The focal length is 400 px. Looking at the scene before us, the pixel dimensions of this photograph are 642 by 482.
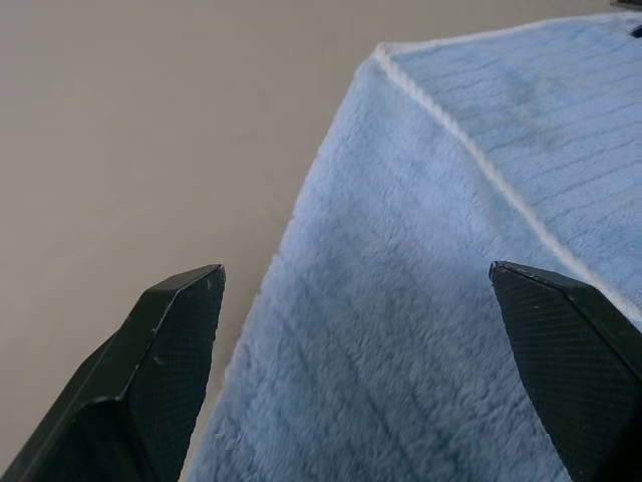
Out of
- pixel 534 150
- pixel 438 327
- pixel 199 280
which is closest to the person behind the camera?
pixel 199 280

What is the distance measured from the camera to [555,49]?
207 millimetres

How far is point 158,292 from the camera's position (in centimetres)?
7.3

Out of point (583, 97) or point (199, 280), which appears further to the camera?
point (583, 97)

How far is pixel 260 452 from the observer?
92mm

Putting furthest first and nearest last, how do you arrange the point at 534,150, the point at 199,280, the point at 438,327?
the point at 534,150
the point at 438,327
the point at 199,280

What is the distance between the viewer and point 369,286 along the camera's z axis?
121mm

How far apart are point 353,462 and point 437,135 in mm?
123

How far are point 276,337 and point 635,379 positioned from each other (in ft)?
0.258

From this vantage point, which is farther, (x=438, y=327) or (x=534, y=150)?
(x=534, y=150)

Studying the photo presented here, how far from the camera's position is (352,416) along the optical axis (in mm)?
99

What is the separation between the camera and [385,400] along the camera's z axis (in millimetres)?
101

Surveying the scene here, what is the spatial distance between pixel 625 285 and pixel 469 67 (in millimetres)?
121

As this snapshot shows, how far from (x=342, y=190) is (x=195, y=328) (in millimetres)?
82

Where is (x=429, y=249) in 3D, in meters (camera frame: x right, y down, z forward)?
(0.035, 0.002, 0.129)

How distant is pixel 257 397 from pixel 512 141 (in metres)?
0.137

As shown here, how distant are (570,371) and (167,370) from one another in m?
0.072

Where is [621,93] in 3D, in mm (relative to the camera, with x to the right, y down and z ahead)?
(144, -71, 186)

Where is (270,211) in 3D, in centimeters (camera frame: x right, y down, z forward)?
(-1.9, -1.2, 15.3)

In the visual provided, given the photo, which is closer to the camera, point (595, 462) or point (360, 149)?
point (595, 462)

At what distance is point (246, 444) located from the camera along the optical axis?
0.306ft

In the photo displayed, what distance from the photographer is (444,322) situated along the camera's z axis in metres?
0.113

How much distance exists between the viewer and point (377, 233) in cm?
13.4
